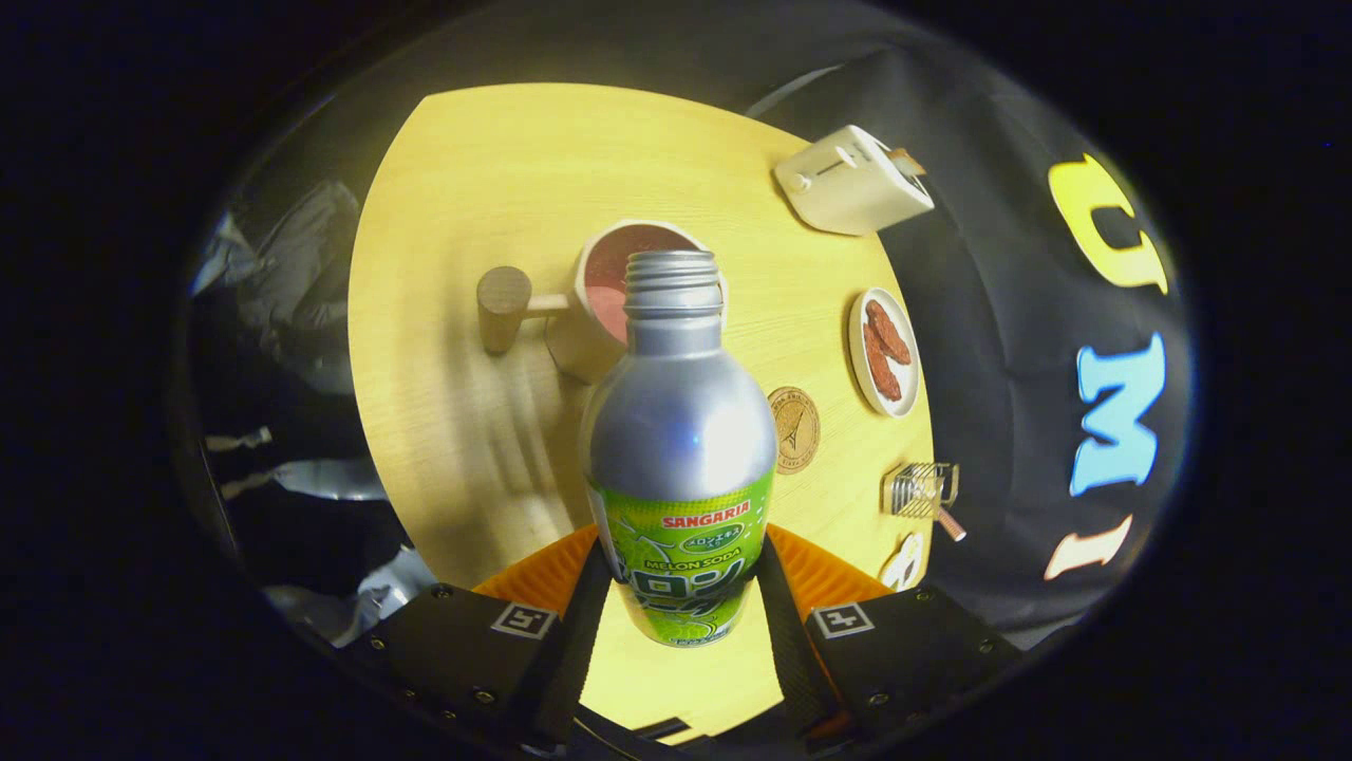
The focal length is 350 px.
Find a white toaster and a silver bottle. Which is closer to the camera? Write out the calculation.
White toaster: at (853, 180), depth: about 31.2 cm
Silver bottle: at (676, 433), depth: about 8.4 cm
Comparison: 8.4 < 31.2
Closer to the camera: silver bottle
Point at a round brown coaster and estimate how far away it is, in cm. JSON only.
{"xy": [794, 429], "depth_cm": 33.7}
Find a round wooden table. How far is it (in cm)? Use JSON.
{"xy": [496, 190], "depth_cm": 22.4}
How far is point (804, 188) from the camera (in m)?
0.363
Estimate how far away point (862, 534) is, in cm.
39.0
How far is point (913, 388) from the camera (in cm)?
45.6
